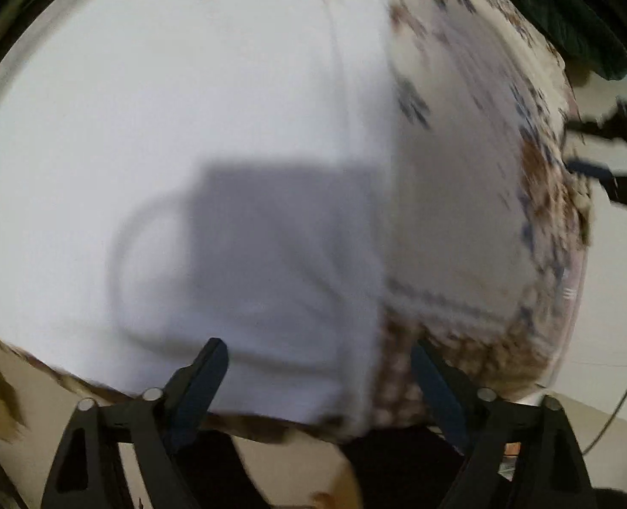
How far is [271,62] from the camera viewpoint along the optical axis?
14.8cm

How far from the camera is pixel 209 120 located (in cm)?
14.1

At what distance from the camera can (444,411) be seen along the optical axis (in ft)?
0.218

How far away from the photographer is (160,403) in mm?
60

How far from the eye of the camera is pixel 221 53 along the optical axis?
0.139m

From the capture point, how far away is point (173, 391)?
0.067 meters
